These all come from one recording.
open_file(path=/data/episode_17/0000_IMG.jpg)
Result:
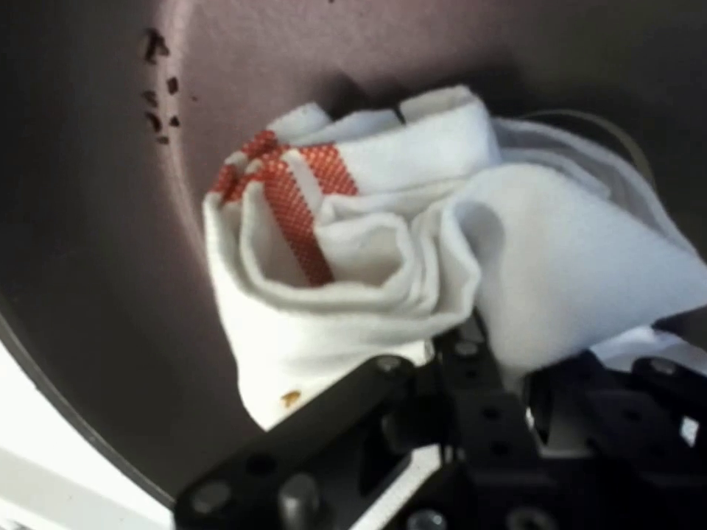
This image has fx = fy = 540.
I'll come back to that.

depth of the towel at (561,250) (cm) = 13.0
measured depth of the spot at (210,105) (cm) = 17.9
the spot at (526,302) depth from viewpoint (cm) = 13.1
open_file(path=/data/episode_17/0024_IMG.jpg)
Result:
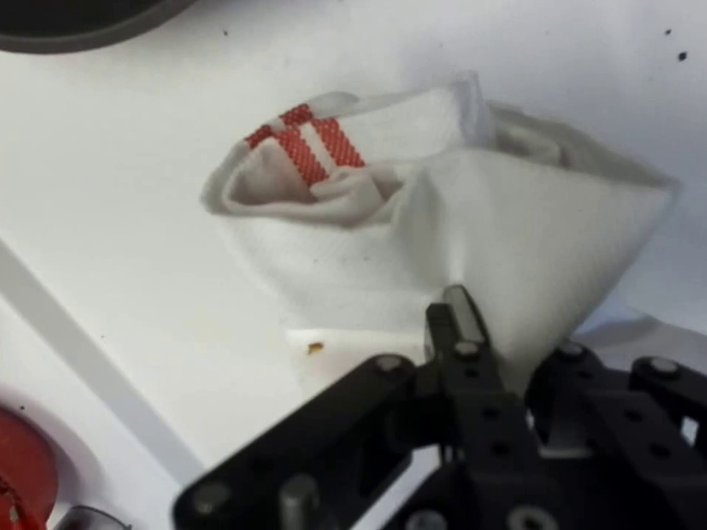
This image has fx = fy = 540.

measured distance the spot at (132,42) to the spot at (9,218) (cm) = 16.6
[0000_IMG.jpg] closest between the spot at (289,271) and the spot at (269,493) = spot at (269,493)
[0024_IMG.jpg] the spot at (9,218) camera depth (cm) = 36.0
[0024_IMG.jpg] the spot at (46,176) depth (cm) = 33.1
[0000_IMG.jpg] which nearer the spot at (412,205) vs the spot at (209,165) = spot at (412,205)
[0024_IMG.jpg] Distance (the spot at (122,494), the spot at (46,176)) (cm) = 31.8
